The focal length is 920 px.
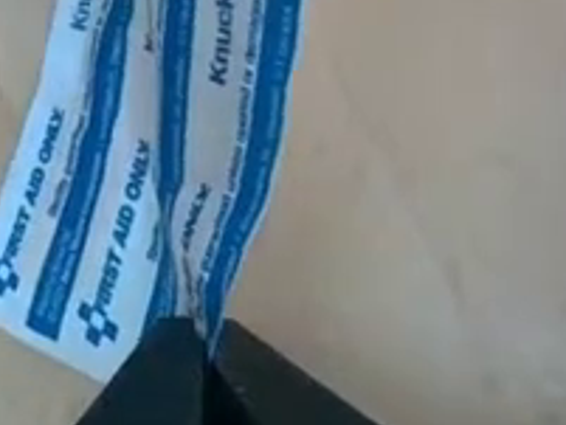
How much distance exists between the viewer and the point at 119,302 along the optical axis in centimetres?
11.6

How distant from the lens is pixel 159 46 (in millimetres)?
116

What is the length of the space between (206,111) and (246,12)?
0.013 metres

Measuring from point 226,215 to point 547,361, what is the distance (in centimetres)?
3.9

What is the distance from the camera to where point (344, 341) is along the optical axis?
0.106 m

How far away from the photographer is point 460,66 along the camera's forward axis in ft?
0.347

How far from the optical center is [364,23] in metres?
0.110

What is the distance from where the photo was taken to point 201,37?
114 mm

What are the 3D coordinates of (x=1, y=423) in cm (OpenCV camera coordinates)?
(-3.9, 2.9, 12.2)

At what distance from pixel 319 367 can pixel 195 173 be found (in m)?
0.028

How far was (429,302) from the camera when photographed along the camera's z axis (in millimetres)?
103

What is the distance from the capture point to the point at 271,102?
0.112 meters

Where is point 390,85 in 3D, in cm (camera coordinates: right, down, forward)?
(1.2, -1.4, 10.8)

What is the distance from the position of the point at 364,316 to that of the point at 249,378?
0.77 inches
